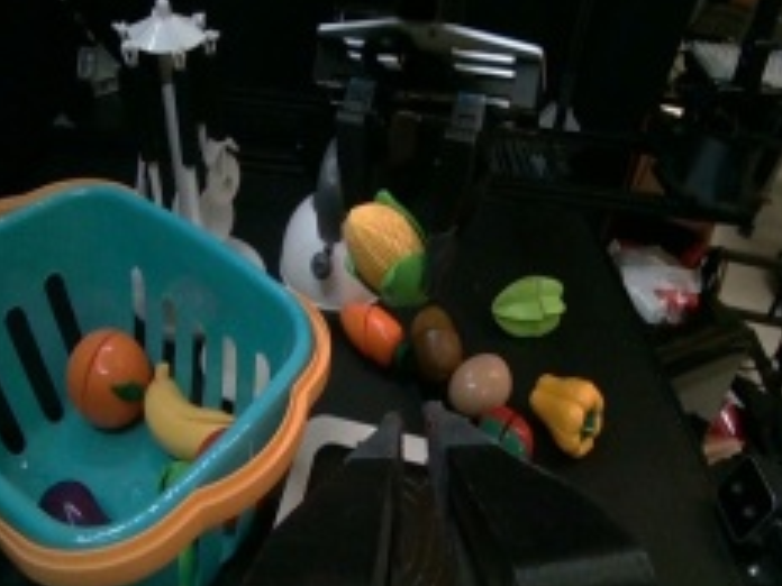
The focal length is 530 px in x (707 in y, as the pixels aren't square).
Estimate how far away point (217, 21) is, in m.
0.796
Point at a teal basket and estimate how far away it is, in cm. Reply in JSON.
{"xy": [82, 257], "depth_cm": 38.8}
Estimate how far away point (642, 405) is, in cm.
51.5
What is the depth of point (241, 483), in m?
0.247
